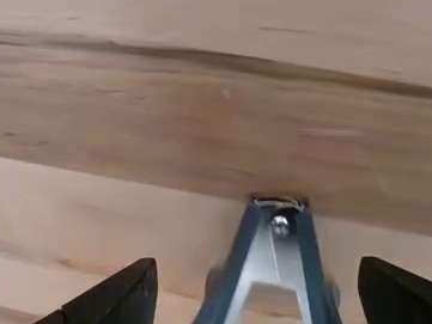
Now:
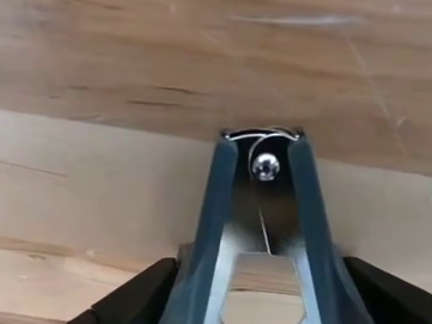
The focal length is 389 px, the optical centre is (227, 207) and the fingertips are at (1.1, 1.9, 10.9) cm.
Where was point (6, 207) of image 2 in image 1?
[96, 240]
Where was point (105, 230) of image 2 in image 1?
[163, 259]
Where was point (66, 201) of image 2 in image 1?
[139, 237]
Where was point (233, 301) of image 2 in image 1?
[268, 323]
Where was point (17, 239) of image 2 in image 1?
[101, 265]
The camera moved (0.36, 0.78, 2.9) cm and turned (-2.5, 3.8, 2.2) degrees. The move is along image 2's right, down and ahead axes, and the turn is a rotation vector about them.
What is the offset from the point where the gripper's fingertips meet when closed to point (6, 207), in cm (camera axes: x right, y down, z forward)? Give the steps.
In image 1: (96, 240)
Lens distortion: small
Corrected for the turn = (96, 240) rotated by (2.5, -3.8, -2.2) degrees = (68, 229)
Shift in x = 68 − 6 = 62 px
Pixels from centre = 68 − 227 = -159 px
Depth = (focal length × move right − pixels from centre × move ahead) / shift = (389 × 0.36 − (-159) × 2.9) / 62 = (140.04 − (-461.1)) / 62 = 601.14 / 62 = 9.7 cm
Right of the camera = (x − centre x) × depth / focal length = (6 − 227) × 9.7 / 389 = -5.5 cm
Down from the camera = (y − centre y) × depth / focal length = (207 − 207) × 9.7 / 389 = 0.0 cm
From the fingertips = (right, down, depth) − fingertips = (-5.5, 0.0, 9.7) − (1.1, 1.9, 10.9) = (-6.6, -1.9, -1.2) cm
Between the fingers? no
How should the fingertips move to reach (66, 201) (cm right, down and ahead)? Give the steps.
In image 1: (139, 237)
Lens distortion: small
Corrected for the turn = (139, 237) rotated by (2.5, -3.8, -2.2) degrees = (113, 224)
Shift in x = 113 − 66 = 47 px
Pixels from centre = 113 − 227 = -114 px
Depth = (focal length × move right − pixels from centre × move ahead) / shift = (389 × 0.36 − (-114) × 2.9) / 47 = (140.04 − (-330.6)) / 47 = 470.64 / 47 = 10.0 cm
Right of the camera = (x − centre x) × depth / focal length = (66 − 227) × 10.0 / 389 = -4.1 cm
Down from the camera = (y − centre y) × depth / focal length = (201 − 207) × 10.0 / 389 = -0.2 cm
From the fingertips = (right, down, depth) − fingertips = (-4.1, -0.2, 10.0) − (1.1, 1.9, 10.9) = (-5.2, -2.1, -0.9) cm
Between the fingers? no
